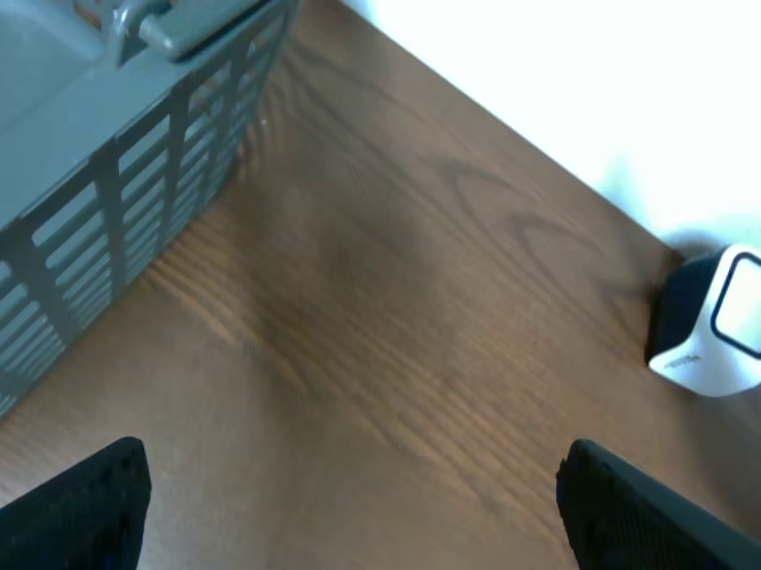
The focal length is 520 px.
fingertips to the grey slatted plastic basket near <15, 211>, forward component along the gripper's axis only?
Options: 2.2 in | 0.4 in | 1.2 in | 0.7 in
1.2 in
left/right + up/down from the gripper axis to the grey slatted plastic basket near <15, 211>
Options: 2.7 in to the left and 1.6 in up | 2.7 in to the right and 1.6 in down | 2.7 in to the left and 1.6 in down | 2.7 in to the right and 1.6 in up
2.7 in to the left and 1.6 in up
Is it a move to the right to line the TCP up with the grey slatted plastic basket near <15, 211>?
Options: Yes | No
No
